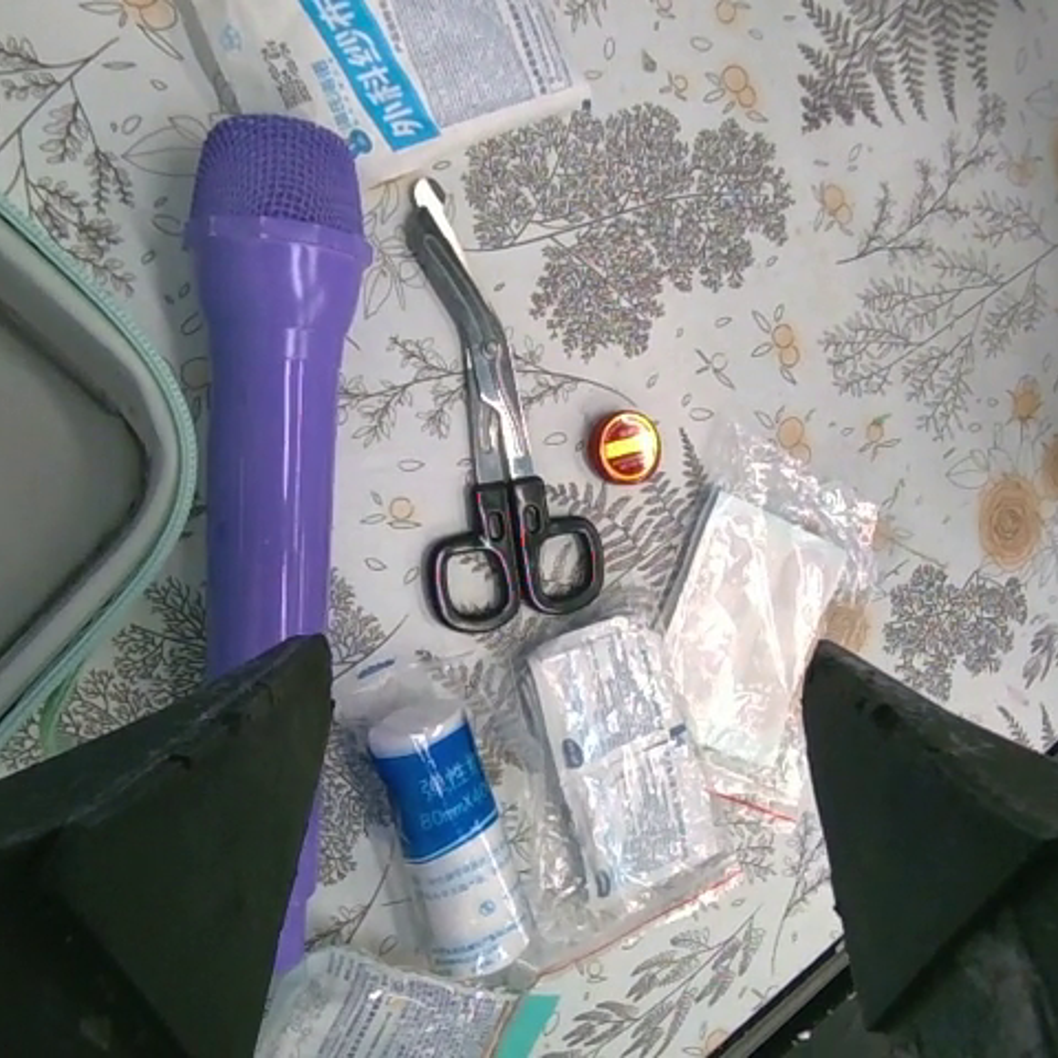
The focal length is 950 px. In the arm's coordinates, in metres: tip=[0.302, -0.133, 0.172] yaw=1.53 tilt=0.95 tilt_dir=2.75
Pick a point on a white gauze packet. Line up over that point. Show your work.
White gauze packet: at (422, 76)
Going straight down, the gripper lands at: (341, 598)
Offset right in the image ≈ 0.018 m
Offset up in the image ≈ 0.156 m
Image right, in the arm's axes = (cos(yaw), sin(yaw)) = (cos(1.53), sin(1.53)) = (0.041, 0.999)
Image up, in the arm's axes = (-sin(yaw), cos(yaw)) = (-0.999, 0.041)
Move = offset right × image right + offset up × image up = 0.018 × (0.041, 0.999) + 0.156 × (-0.999, 0.041) = (-0.155, 0.024) m
Target = tip + move = (0.302, -0.133) + (-0.155, 0.024) = (0.147, -0.109) m
Distance to move = √((-0.155)² + 0.024²) = 0.157 m
Lined up before the move (within 0.02 m)? 0.157 ≥ 0.02, so no
